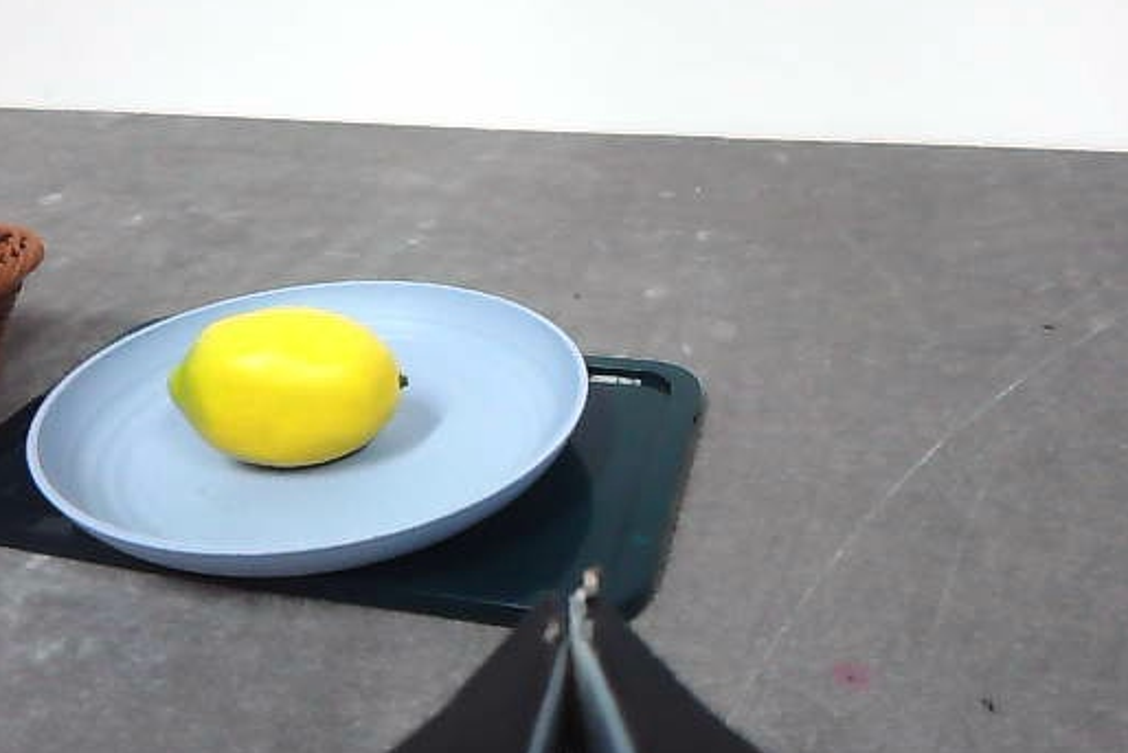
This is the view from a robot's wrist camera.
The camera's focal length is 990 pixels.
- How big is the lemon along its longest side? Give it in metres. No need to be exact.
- 0.08 meters
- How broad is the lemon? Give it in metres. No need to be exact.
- 0.06 meters
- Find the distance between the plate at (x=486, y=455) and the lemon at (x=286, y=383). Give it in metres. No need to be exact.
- 0.08 meters
